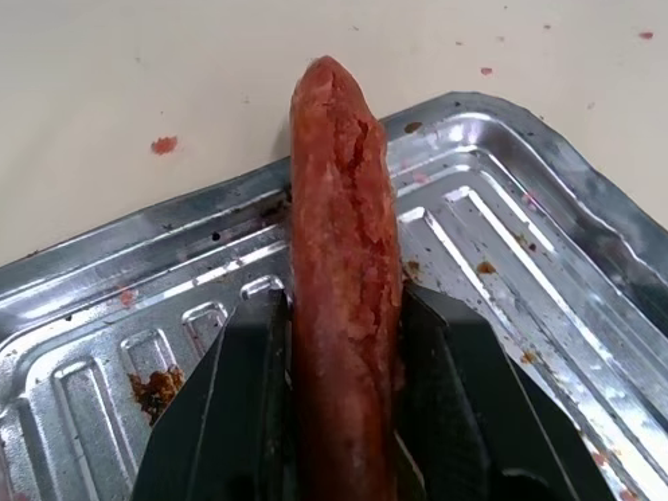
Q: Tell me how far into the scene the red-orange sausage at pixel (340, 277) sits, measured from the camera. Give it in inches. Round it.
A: That's 3in.
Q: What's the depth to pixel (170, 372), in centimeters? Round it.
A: Somewhere near 11cm.
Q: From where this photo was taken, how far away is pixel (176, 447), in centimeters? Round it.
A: About 6cm from the camera.
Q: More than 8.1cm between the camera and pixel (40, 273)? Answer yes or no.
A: Yes.
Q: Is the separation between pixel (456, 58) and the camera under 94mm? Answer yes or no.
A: No.
